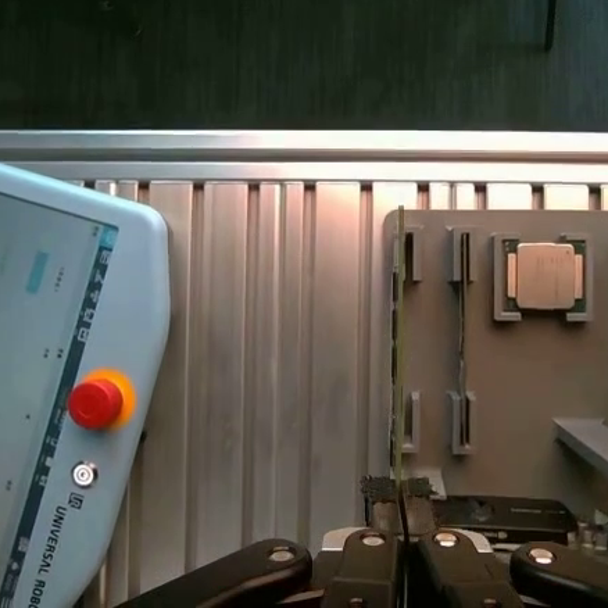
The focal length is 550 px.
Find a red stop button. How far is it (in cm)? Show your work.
Pixel: (97, 399)
Opposite edges: (68, 404), (122, 404)
Size in the image = 122 − 68 = 54 px
Real size ≈ 3.0 cm
Depth = focal length × real size / size in the image = 550 × 3.0 / 54 = 30.6 cm
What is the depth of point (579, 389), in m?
0.367
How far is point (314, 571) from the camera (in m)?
0.089
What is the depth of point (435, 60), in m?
1.235
